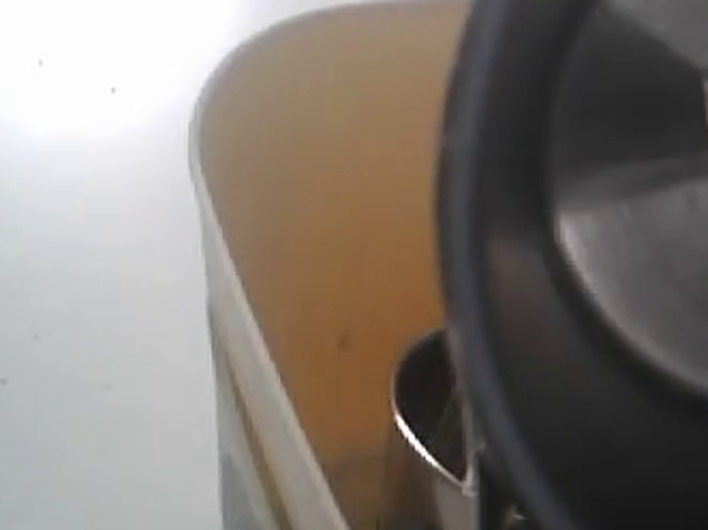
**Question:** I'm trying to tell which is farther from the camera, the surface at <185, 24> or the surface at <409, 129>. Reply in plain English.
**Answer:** The surface at <185, 24> is the more distant one.

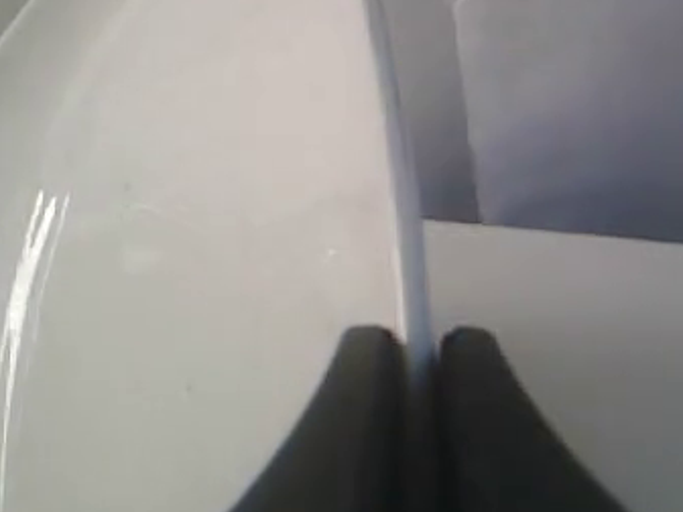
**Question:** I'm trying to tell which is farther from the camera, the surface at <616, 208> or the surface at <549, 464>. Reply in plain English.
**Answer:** The surface at <616, 208> is the more distant one.

